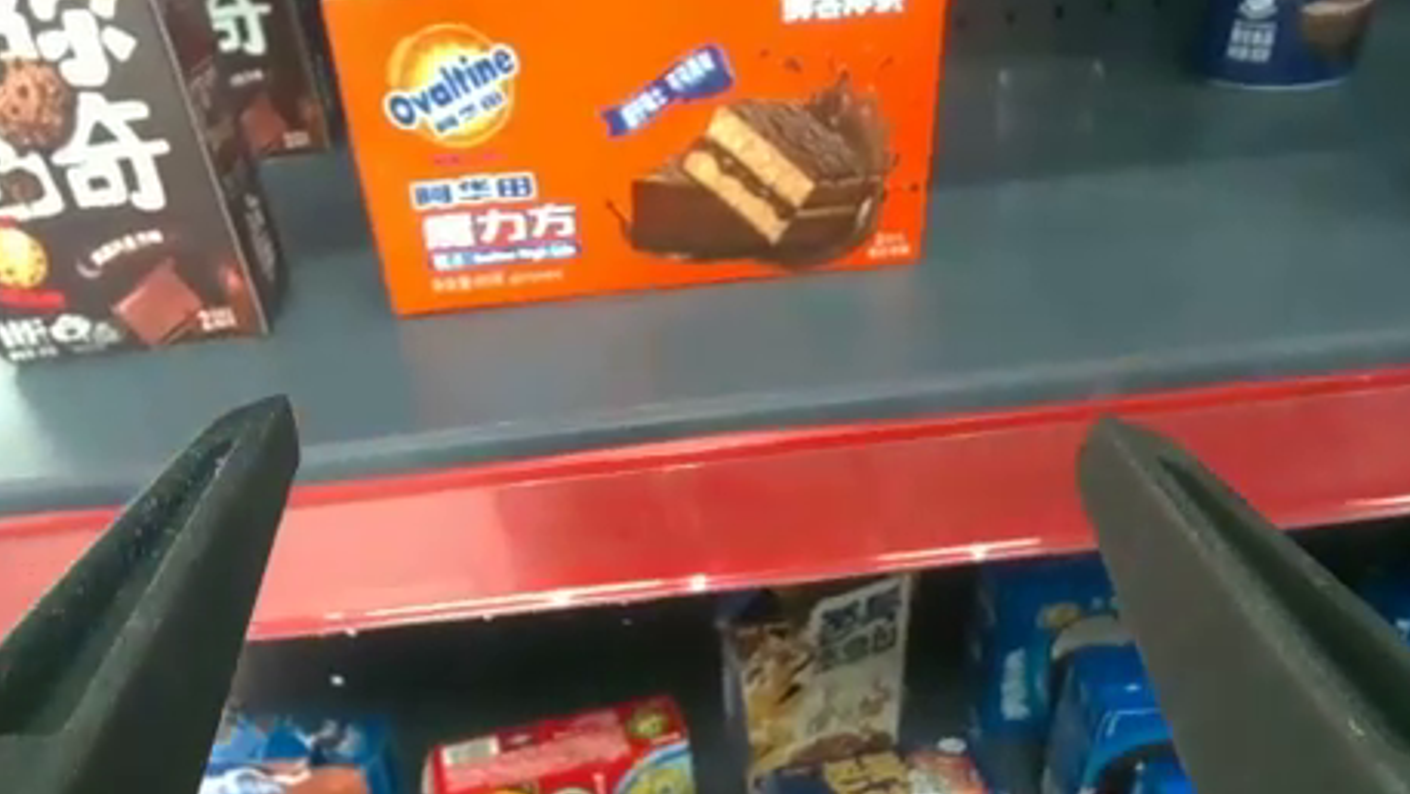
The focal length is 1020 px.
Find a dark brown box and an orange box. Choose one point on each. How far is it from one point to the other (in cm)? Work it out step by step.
Dark brown box: at (29, 44), depth ≈ 27.2 cm
Orange box: at (644, 103), depth ≈ 29.7 cm
Difference in the image plane ≈ 16.8 cm
Depth difference = 29.7 - 27.2 = 2.5 cm
Straight-line distance = sqrt(difference in the image plane^2 + depth difference^2) = sqrt(16.8^2 + 2.5^2) = 17.0 cm
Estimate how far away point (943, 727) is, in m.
0.690
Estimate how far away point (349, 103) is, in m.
0.291
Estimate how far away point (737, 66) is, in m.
0.292
